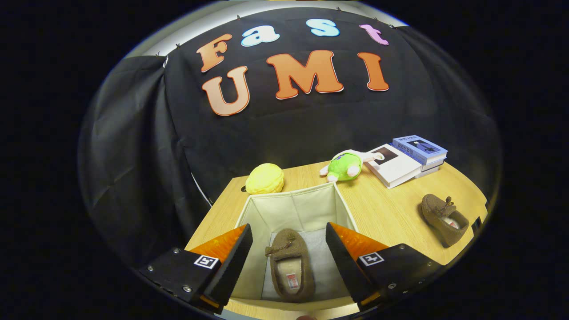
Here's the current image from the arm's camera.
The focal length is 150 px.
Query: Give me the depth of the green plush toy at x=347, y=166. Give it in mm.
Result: 457 mm.
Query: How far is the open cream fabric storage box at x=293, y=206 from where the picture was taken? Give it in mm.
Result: 314 mm.
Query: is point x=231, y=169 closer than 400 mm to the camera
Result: No.
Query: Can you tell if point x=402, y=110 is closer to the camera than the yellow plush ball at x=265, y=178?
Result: No.
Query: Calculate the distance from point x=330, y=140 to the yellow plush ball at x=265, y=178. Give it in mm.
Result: 440 mm.
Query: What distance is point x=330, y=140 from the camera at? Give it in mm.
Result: 749 mm.
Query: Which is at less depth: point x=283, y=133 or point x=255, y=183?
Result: Point x=255, y=183.
